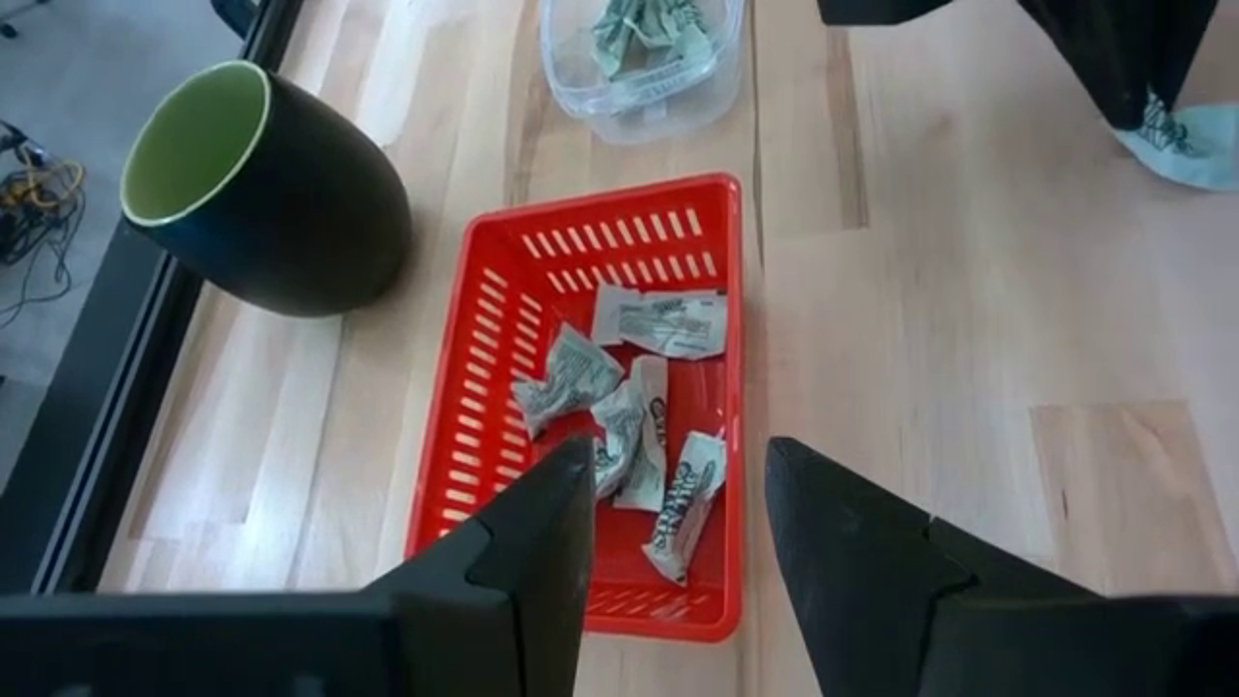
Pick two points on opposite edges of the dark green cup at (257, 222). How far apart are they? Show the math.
Physical size ≈ 9.7 cm
Edges: (215, 286), (333, 109)
Apparent size = √((333 − 215)² + (286 − 109)²) = 213 px
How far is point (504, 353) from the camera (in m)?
0.261
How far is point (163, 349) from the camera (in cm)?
37.8
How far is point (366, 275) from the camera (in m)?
0.311
